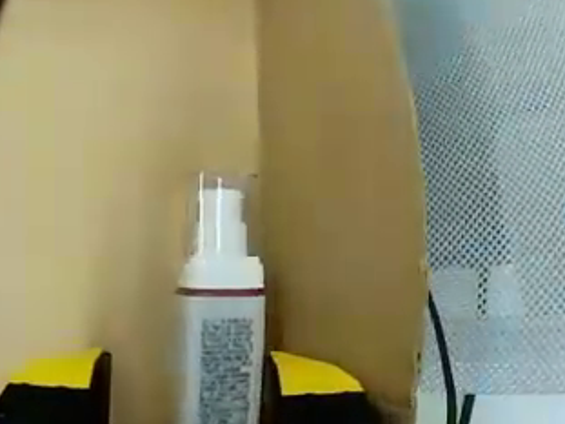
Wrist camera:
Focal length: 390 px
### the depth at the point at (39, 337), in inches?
The point at (39, 337) appears at a camera distance of 4.4 inches.

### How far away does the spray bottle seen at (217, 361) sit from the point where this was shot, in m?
From where the picture was taken, the spray bottle seen at (217, 361) is about 0.109 metres away.

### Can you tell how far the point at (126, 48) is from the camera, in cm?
The depth of the point at (126, 48) is 13.9 centimetres.

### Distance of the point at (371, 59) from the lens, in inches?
Relative to the camera, the point at (371, 59) sits at a depth of 3.9 inches.

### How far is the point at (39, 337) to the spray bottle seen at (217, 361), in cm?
From the point at (39, 337) to the spray bottle seen at (217, 361) it is 6.5 centimetres.

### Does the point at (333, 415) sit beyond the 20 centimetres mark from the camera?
No

